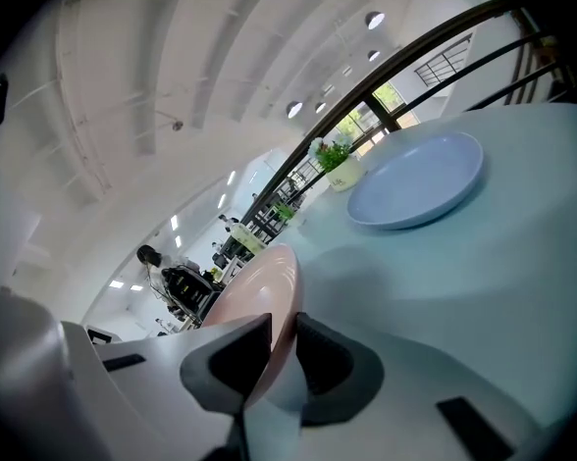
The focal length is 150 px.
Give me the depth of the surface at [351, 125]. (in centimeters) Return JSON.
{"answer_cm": 504.9}
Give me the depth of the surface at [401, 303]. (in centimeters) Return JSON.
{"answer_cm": 11.0}
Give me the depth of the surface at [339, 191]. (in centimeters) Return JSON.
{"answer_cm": 48.8}
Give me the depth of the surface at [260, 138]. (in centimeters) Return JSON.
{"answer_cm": 429.6}
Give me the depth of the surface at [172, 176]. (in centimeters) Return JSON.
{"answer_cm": 242.8}
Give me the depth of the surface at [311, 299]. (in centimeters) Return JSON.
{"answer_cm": 21.7}
